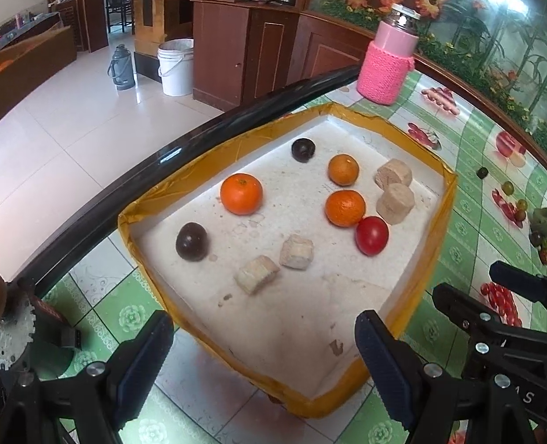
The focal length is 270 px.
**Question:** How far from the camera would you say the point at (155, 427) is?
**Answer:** Approximately 121mm

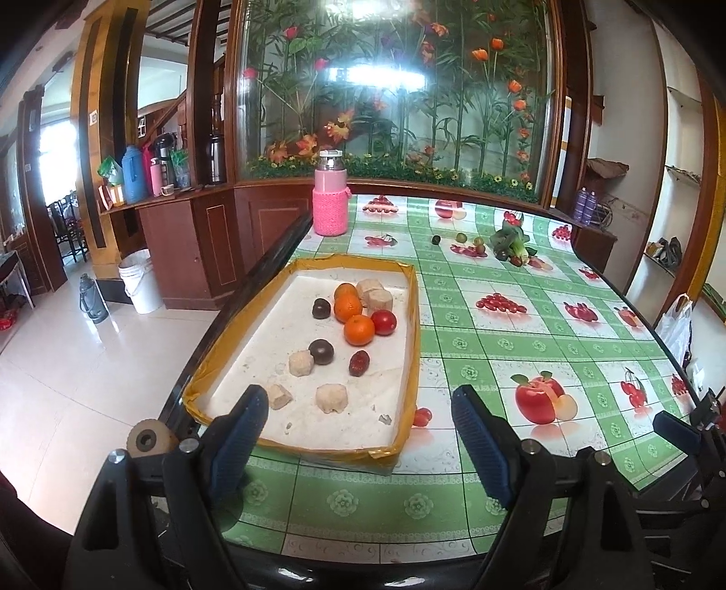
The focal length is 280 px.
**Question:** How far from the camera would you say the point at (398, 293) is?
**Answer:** Approximately 407mm

